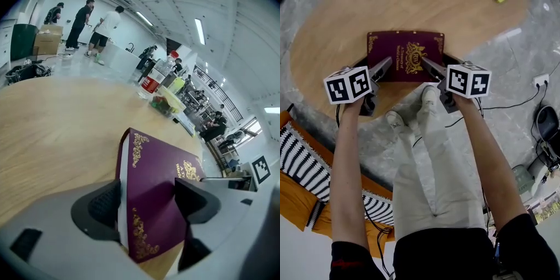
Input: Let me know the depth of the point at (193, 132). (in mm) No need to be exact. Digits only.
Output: 457
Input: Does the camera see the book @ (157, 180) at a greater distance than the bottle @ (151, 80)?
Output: No.
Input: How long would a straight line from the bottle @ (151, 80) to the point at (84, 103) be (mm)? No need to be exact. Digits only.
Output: 253
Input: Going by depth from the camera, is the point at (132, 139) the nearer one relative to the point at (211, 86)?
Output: Yes.
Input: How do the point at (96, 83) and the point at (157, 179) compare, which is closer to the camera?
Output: point at (157, 179)
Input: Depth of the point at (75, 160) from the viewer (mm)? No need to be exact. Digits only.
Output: 95
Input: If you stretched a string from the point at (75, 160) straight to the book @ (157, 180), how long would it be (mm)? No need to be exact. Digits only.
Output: 112
